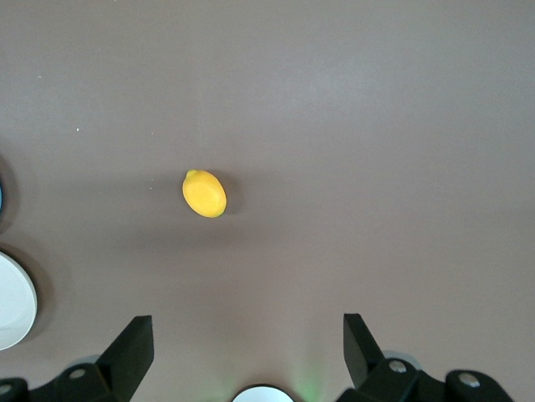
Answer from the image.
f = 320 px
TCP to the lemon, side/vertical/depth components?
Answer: 9.4 cm to the left, then 3.3 cm up, then 37.5 cm forward.
